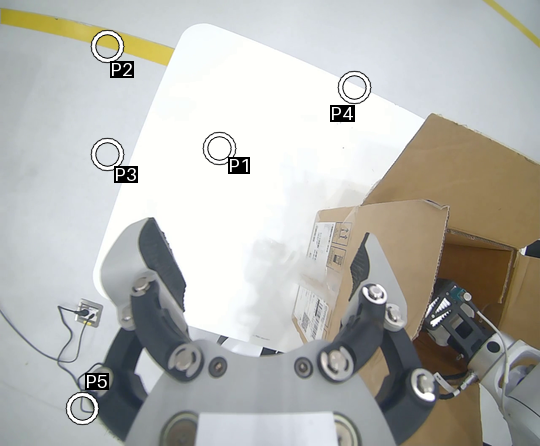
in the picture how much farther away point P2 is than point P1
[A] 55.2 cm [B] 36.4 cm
A
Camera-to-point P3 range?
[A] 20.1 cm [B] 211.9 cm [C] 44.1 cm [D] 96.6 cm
D
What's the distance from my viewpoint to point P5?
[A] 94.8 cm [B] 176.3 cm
A
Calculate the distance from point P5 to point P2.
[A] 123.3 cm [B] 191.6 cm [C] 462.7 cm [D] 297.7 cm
B
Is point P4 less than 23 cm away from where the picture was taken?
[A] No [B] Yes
A
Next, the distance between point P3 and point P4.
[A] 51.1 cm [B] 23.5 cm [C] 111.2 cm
C
